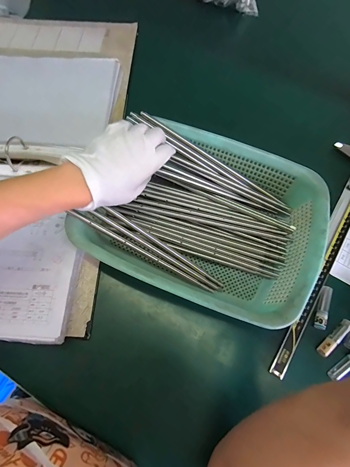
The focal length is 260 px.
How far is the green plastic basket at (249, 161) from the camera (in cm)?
34.7
